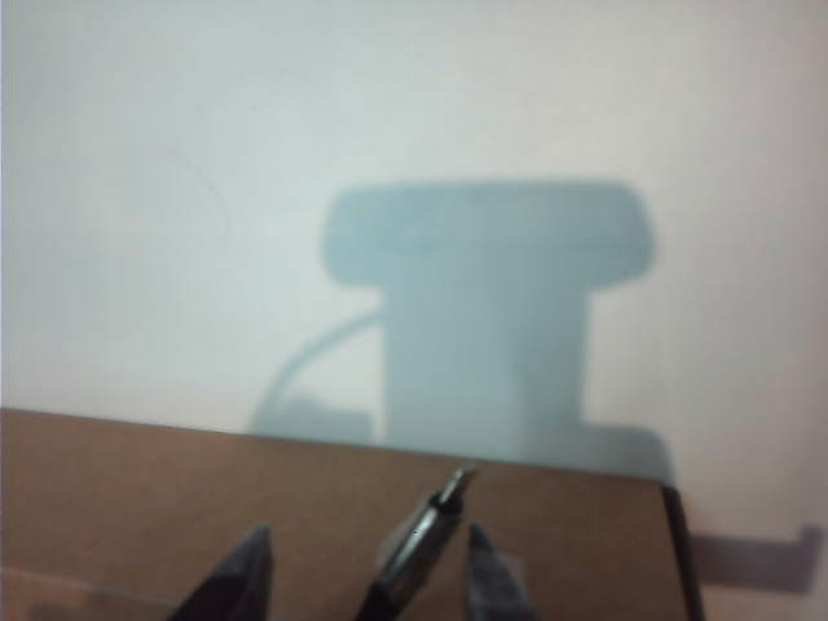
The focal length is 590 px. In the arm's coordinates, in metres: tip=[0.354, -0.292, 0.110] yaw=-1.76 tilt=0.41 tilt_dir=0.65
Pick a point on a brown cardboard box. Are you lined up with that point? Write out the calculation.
Brown cardboard box: pixel (122, 511)
Going straight down, the gripper lands at: (474, 392)
Gap right in the picture ≈ -0.079 m
Gap up in the picture ≈ -0.026 m
Picture right, in the arm's axes = (cos(yaw), sin(yaw)) = (cos(-1.76), sin(-1.76)) = (-0.188, -0.982)
Picture up, in the arm's axes = (-sin(yaw), cos(yaw)) = (0.982, -0.188)
Move = gap right × picture right + gap up × picture up = -0.079 × (-0.188, -0.982) + (-0.026) × (0.982, -0.188) = (-0.011, 0.082) m
New position = tip + move = (0.354, -0.292) + (-0.011, 0.082) = (0.343, -0.210) m
Distance to move = √((-0.011)² + 0.082²) = 0.083 m
Lined up (within 0.02 m)? 0.083 ≥ 0.02, so no
